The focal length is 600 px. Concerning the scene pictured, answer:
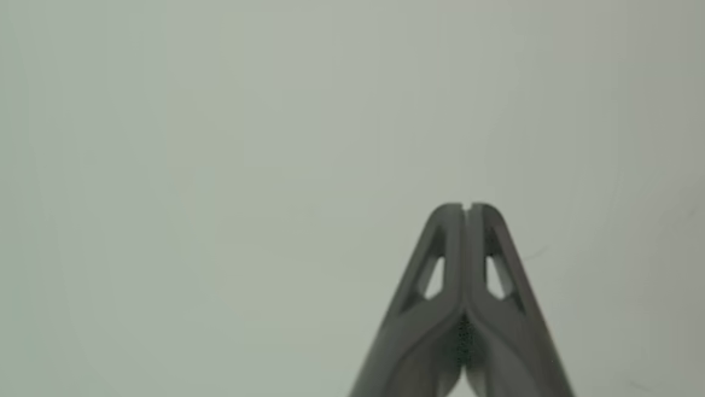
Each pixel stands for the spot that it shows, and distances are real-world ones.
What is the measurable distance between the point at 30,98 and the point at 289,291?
1.027ft

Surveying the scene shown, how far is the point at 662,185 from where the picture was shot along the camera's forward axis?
1.833ft

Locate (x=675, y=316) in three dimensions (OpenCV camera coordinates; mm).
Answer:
(376, 142, 637)

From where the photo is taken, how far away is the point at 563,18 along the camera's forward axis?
1.626 feet

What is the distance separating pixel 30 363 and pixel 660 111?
0.784 m

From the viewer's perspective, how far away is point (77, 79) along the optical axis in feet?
1.963

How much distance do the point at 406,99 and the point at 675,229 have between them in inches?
12.67

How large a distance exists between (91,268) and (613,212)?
57.1 cm

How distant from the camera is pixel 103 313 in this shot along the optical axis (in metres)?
0.743

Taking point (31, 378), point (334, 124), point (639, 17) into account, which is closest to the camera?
point (639, 17)

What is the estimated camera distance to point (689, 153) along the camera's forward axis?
1.762ft

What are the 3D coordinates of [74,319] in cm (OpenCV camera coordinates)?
(-31.6, 13.9, 75.3)

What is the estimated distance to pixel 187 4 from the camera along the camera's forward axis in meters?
0.547

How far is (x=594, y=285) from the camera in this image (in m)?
0.631

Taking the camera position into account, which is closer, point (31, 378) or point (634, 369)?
point (634, 369)

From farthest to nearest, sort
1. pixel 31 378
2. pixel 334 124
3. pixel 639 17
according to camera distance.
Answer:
1. pixel 31 378
2. pixel 334 124
3. pixel 639 17

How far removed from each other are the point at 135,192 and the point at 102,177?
34 millimetres

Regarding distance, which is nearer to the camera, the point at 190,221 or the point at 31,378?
the point at 190,221

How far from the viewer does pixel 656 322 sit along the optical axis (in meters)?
0.645

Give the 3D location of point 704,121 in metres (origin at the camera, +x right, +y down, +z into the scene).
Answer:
(0.339, -0.075, 0.519)

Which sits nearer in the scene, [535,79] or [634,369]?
[535,79]

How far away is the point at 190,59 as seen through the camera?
0.572 metres

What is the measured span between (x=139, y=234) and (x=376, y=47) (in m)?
0.332
